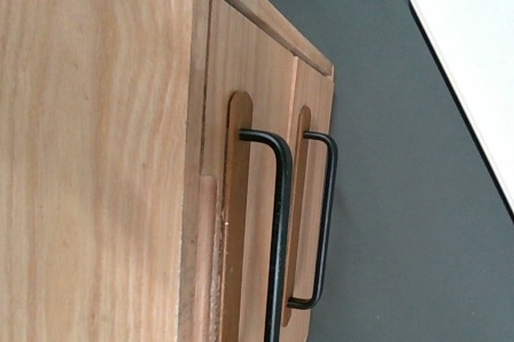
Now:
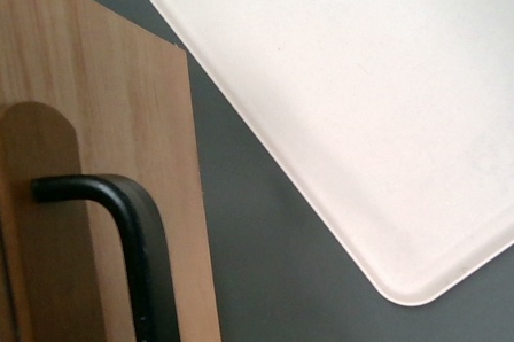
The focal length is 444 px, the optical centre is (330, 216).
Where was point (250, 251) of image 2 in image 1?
[439, 212]
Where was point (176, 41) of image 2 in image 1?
[421, 39]
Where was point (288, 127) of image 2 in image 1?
[496, 125]
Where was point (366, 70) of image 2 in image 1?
out of view
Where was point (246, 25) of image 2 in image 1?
[483, 39]
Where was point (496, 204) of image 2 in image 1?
out of view
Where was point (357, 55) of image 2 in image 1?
out of view
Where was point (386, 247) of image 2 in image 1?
out of view
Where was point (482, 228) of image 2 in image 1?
out of view
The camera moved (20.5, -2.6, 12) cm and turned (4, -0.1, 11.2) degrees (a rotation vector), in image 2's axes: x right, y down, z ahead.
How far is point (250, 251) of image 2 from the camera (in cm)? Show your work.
In image 1: (439, 212)
Lens distortion: small
Corrected for the turn = (439, 212) rotated by (-4, 0.1, -11.2) degrees = (440, 222)
Disparity in x = 440 - 250 = 190 px
Pixels from centre = 440 - 330 = 110 px
Depth = (focal length · move right - pixels from centre · move ahead) / disparity = (444 · 20.5 - 110 · 12) / 190 = (9102 - 1320) / 190 = 7782 / 190 = 41.0 cm
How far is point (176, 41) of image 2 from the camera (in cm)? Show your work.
In image 1: (421, 39)
Lens distortion: small
Corrected for the turn = (421, 39) rotated by (-4, 0.1, -11.2) degrees = (387, 60)
Disparity in x = 387 - 176 = 211 px
Pixels from centre = 387 - 330 = 57 px
Depth = (focal length · move right - pixels from centre · move ahead) / disparity = (444 · 20.5 - 57 · 12) / 211 = (9102 - 684) / 211 = 8418 / 211 = 39.9 cm
